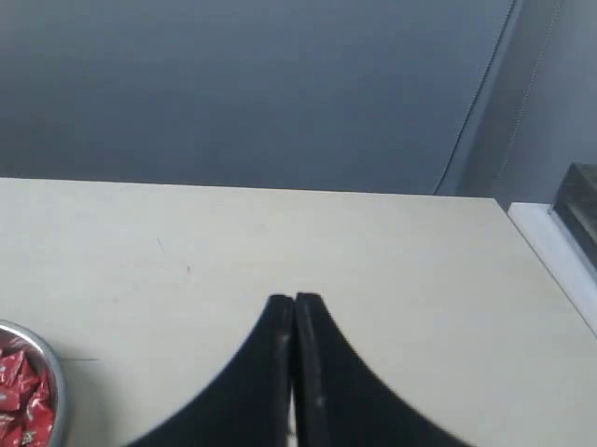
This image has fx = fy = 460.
Query: Estimate how far from the lens the spot at pixel (534, 275) is. [centimetres] Leave out the unit.
Result: 56.8
Query: camera to the steel bowl at (54, 371) distance pls
[centimetres] Leave out the unit.
Result: 37.0
Query: Which one's further back, the spot at pixel (163, 237) or the spot at pixel (500, 135)?
Result: spot at pixel (500, 135)
Query: Determine the distance from the steel bowl at (54, 371) to the spot at pixel (534, 275). [centimetres] Leave out the unit.
Result: 52.5
Query: The spot at pixel (335, 20) nearer to the lens than the spot at pixel (462, 136)? Reply YES or NO.
Result: YES
Query: What distance is the spot at pixel (438, 192) from the camera at? [centimetres] Leave out the unit.
Result: 109.0
Query: Find the distance between the spot at pixel (335, 20) and the spot at pixel (163, 237). [centimetres] Leave out the unit.
Result: 50.3
Query: Tell me the distance between the camera and the spot at pixel (74, 177). [centimetres] Leave out the unit.
Result: 93.4
